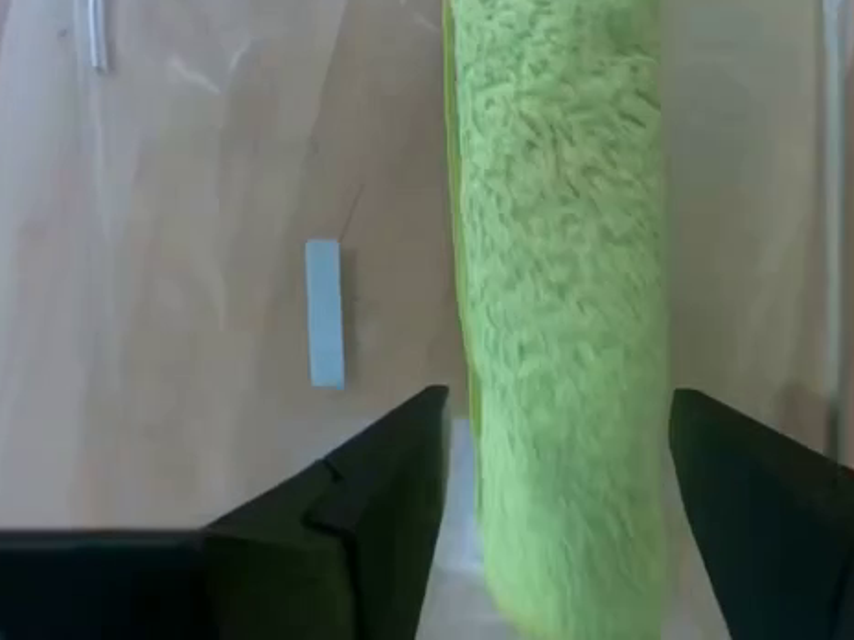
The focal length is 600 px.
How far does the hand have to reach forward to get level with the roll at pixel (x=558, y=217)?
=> 20mm
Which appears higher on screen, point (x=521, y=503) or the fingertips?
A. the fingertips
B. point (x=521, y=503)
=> A
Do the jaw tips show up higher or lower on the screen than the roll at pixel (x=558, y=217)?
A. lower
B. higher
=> A
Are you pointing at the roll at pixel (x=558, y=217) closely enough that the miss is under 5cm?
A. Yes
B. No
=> A
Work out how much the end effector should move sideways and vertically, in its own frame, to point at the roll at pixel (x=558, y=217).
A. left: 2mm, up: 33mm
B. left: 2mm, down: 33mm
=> A
